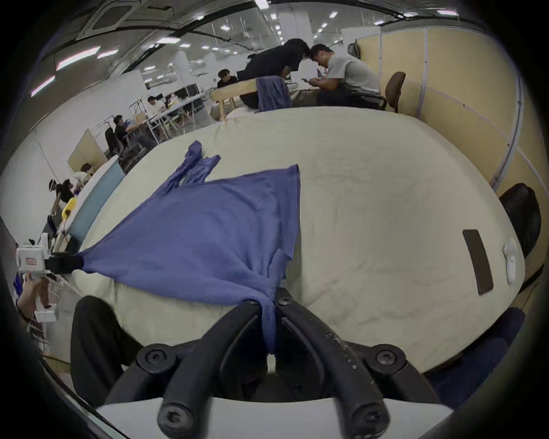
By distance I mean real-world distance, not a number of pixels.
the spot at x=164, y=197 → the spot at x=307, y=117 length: 72 centimetres
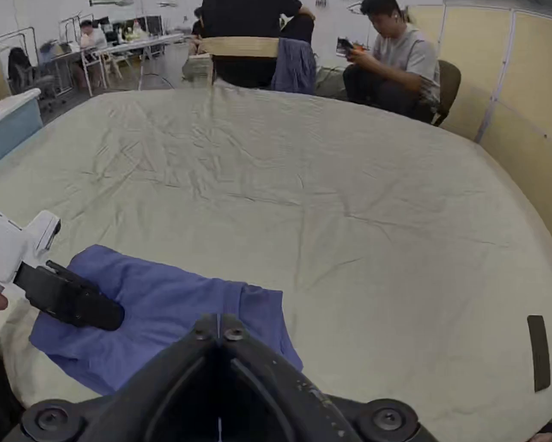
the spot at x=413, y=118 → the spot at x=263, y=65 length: 88 centimetres
